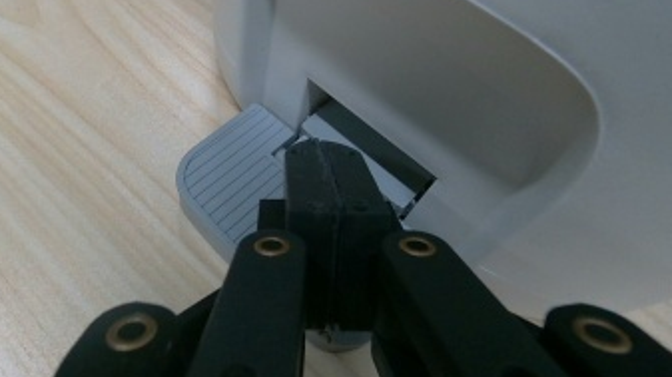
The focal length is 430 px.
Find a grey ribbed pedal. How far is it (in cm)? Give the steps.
Position in the image: (230, 174)
Opposite edges: (194, 223), (281, 122)
Span in pixels = √((281 - 194)² + (223 - 122)²) = 133 px
Actual span ≈ 3.7 cm
Depth = focal length × actual span / span in pixels = 430 × 3.7 / 133 = 12.0 cm
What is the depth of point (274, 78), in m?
0.117
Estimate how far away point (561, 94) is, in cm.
6.1
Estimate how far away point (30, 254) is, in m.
0.106
